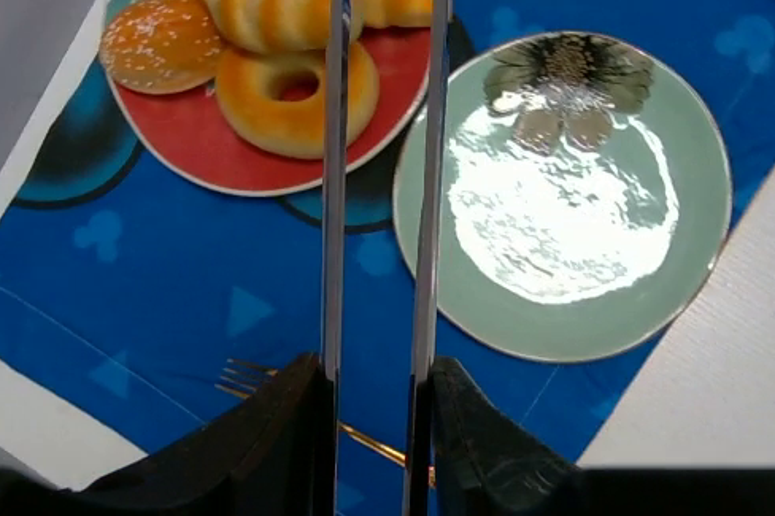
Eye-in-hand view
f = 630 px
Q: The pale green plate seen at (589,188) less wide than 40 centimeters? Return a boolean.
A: True
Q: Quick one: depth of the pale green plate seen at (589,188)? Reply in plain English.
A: The distance between the lens and the pale green plate seen at (589,188) is 0.384 meters.
